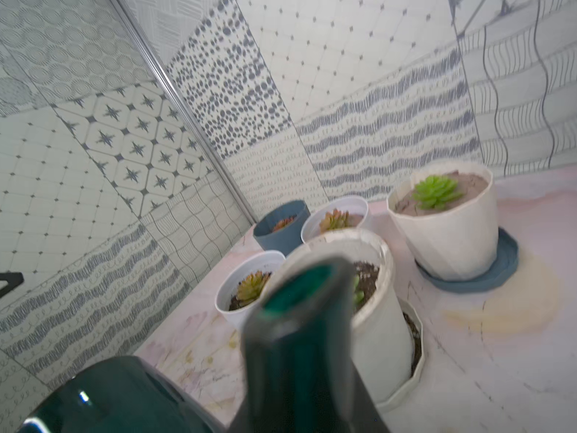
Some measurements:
Tell which is farther away: the blue pot at 283,241 or the large white pot at 451,238. Answer: blue pot
what length is the large white pot at 451,238
Use cm. Digits only. Answer: 17.2
The large white pot at 451,238 is how far from the blue pot at 283,241 (cm)? Digits only. Answer: 30.0
